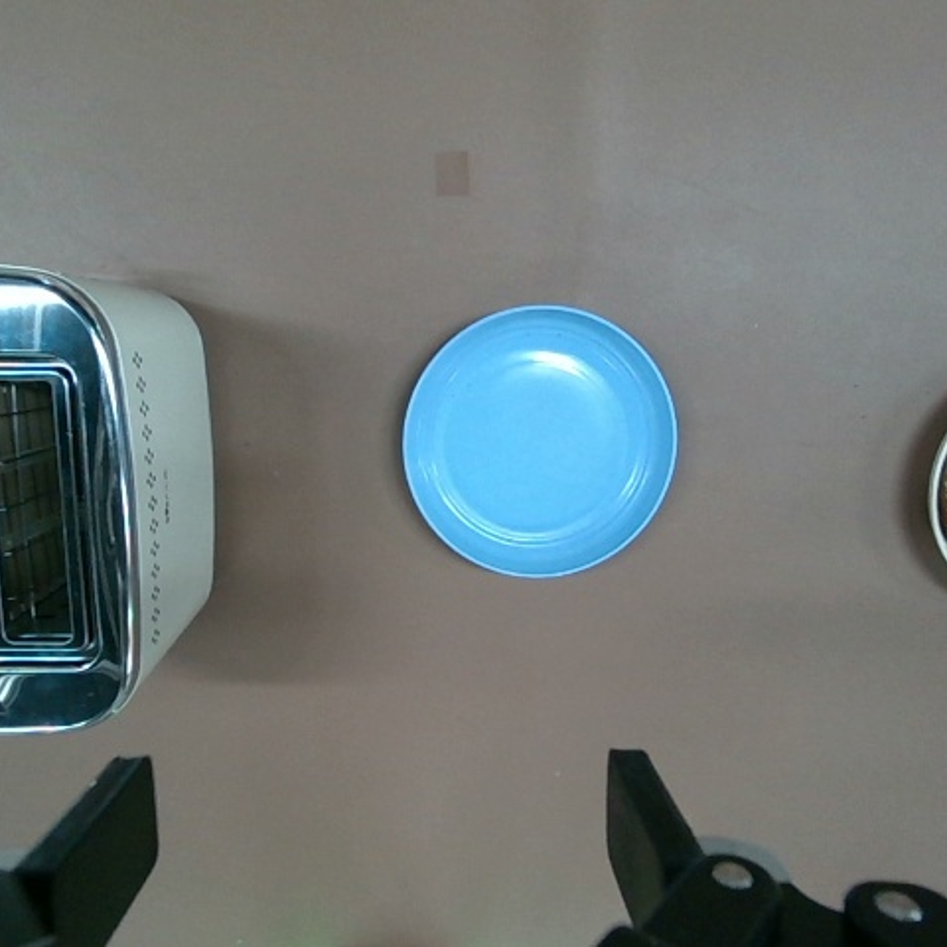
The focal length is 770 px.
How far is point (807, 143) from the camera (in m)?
0.54
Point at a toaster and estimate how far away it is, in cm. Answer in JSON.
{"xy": [70, 389], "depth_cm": 38.2}
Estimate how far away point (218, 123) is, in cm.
52.8
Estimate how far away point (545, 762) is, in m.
0.62
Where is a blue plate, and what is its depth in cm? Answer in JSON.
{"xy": [539, 438], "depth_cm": 56.8}
